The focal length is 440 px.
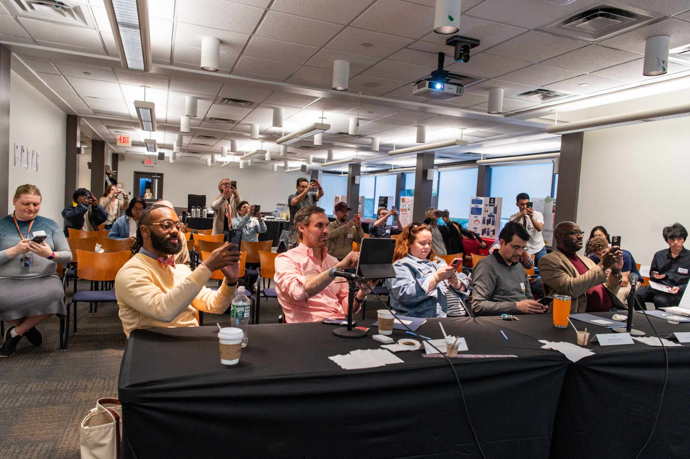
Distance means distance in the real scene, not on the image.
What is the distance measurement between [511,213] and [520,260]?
36.5ft

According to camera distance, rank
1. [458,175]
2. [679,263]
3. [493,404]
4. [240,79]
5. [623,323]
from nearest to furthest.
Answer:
[493,404] < [623,323] < [679,263] < [240,79] < [458,175]

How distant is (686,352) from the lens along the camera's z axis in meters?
2.02

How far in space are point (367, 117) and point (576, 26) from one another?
15.8 feet

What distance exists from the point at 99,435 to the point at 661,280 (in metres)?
5.37

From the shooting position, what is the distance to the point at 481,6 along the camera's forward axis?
374 cm

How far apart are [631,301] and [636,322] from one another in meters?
0.44

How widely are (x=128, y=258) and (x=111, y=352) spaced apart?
82 centimetres

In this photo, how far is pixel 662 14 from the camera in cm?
371

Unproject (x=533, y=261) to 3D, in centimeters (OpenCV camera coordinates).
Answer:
(265, 46, 614)

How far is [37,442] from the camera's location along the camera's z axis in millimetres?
2232

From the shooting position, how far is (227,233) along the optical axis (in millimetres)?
5664

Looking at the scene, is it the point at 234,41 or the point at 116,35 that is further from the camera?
the point at 234,41

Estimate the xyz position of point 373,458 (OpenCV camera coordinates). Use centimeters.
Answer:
(10, 76, 145)

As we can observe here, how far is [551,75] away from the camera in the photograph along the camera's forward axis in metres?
5.47

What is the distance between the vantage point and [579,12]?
3.78m

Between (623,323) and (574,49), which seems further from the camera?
(574,49)

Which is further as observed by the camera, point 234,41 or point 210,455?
point 234,41

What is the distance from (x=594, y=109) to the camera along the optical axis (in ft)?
23.3

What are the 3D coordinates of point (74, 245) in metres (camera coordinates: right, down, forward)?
(-2.90, 0.17, 4.68)

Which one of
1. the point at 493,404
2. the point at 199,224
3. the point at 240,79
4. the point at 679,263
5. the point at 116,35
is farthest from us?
the point at 199,224

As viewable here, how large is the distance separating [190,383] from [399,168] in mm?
17058

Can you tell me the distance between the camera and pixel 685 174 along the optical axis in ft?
19.7
